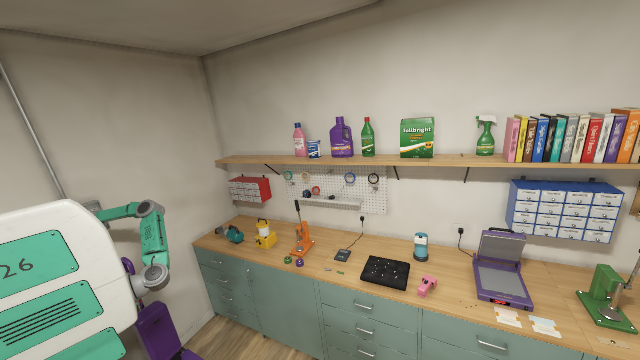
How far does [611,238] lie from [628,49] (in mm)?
934

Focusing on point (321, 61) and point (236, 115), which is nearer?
point (321, 61)

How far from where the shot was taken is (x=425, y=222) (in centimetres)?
166.7

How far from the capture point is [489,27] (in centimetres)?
119.2

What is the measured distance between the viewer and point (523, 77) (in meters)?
1.194

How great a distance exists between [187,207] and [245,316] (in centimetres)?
109.8

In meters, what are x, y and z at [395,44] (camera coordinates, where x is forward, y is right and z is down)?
(1.401, 0.455, -0.817)

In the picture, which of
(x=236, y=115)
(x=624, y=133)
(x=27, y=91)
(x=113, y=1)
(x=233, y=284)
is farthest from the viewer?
(x=236, y=115)

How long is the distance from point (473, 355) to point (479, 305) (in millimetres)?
256

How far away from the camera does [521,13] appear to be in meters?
1.125

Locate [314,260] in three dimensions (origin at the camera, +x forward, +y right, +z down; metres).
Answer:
(1.650, -0.039, 0.571)

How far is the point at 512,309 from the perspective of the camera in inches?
44.28

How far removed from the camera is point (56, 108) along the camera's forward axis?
134.2cm

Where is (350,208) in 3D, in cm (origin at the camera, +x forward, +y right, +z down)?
(188.6, 24.8, 23.1)

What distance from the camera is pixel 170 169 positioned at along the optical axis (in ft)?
6.306

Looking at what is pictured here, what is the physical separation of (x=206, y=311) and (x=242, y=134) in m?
1.767

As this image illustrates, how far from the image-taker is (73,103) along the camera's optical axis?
55.21 inches

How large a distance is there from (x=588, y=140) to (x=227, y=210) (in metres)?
2.639

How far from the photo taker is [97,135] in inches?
59.30

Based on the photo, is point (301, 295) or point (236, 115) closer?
point (301, 295)

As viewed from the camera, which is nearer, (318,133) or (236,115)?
(318,133)

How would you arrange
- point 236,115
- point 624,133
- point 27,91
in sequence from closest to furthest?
point 624,133, point 27,91, point 236,115

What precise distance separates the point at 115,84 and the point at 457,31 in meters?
2.159
